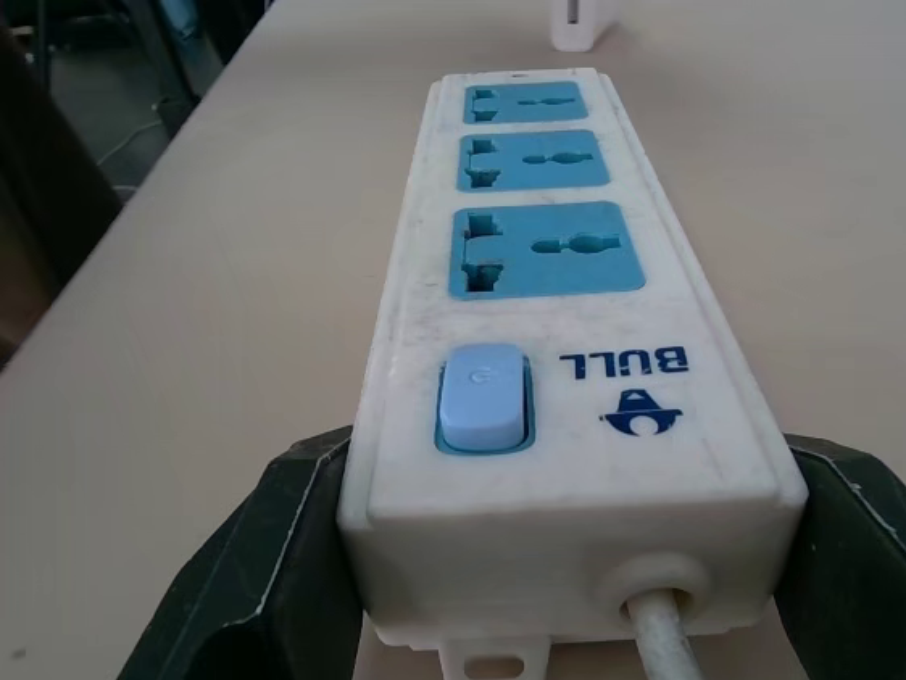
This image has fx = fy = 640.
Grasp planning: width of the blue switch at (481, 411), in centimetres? 1.1 centimetres.
